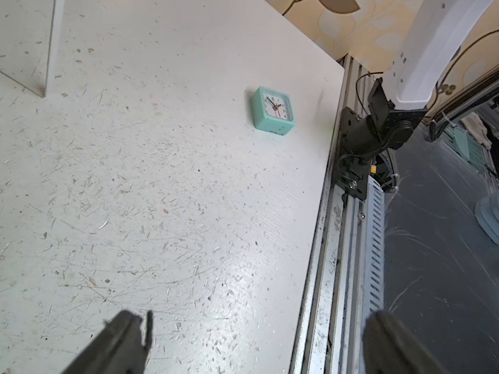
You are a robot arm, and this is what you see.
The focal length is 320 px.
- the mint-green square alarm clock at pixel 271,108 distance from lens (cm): 49
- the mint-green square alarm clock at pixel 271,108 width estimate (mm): 68
